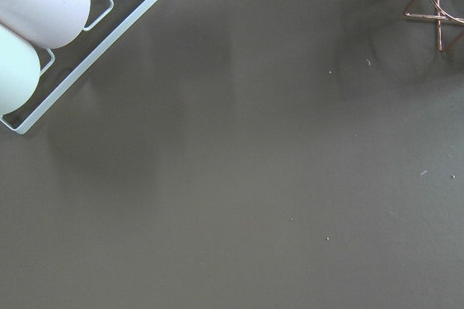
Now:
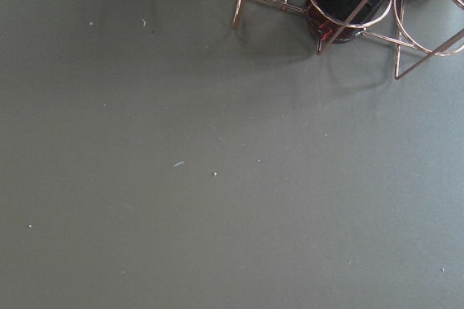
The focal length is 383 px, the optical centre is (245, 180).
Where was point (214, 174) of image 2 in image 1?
[453, 176]
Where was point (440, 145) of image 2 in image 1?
out of view
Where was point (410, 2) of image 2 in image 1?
out of view
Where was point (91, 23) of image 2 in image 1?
[330, 72]
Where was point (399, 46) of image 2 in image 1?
out of view
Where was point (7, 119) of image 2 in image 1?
[291, 160]
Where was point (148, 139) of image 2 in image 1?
[395, 157]
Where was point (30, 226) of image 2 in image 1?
[327, 238]
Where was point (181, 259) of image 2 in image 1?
[444, 249]
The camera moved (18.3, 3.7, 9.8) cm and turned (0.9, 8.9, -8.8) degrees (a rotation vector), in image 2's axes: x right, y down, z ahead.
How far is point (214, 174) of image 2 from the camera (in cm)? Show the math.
Match in image 1: (453, 176)
Lens distortion: small
Without the rotation = (453, 176) rotated by (-0.9, -8.9, 8.8) degrees = (380, 207)
Parallax in x = 380 - 214 = 166 px
Pixels from centre = 380 - 245 = 135 px
Depth = (focal length * move right - pixels from centre * move ahead) / parallax = (383 * 18.3 - 135 * 9.8) / 166 = (7008.9 - 1323) / 166 = 5685.9 / 166 = 34.3 cm
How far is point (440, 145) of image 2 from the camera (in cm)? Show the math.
Match in image 1: out of view, so can't triangulate
Depth ~ 40.6 cm
